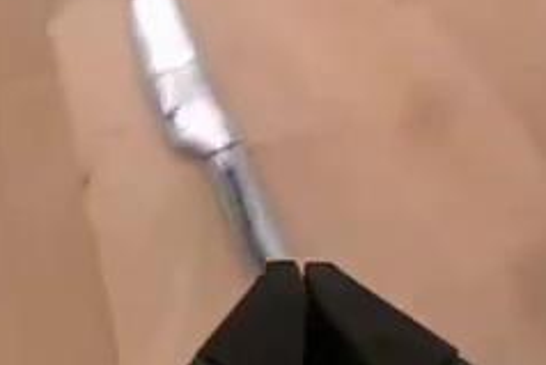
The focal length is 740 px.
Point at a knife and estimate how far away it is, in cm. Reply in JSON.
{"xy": [196, 122], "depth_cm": 25.4}
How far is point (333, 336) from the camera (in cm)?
8.3
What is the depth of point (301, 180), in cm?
23.4
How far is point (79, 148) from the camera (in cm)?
25.3
